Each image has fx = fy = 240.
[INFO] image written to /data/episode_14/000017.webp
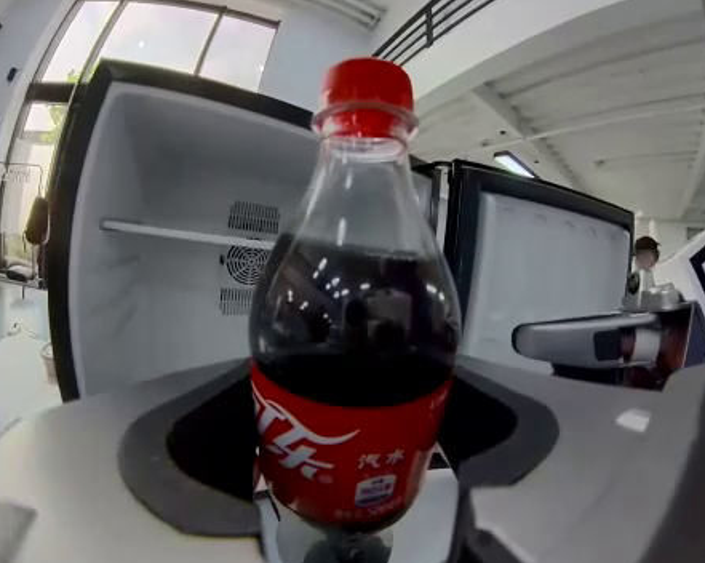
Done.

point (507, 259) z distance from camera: 11.8 inches
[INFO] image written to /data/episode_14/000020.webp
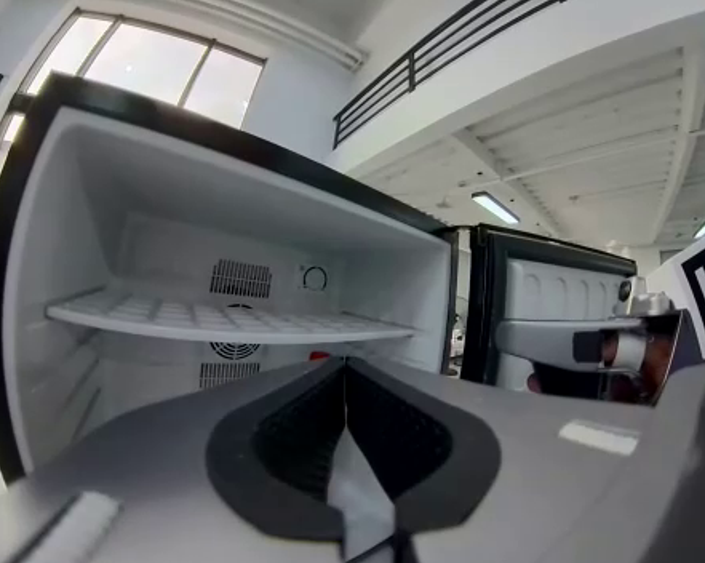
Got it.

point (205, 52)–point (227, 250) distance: 174.2 inches
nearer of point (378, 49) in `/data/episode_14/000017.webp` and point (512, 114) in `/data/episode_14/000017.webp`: Point (512, 114) in `/data/episode_14/000017.webp`
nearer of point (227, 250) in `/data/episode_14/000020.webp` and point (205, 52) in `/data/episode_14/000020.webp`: Point (227, 250) in `/data/episode_14/000020.webp`
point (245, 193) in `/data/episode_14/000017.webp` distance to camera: 14.3 inches
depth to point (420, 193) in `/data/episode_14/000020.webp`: 126.9 inches
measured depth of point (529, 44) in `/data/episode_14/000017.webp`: 31.0 inches
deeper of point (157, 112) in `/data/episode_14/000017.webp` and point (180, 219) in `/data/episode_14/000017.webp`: Point (180, 219) in `/data/episode_14/000017.webp`
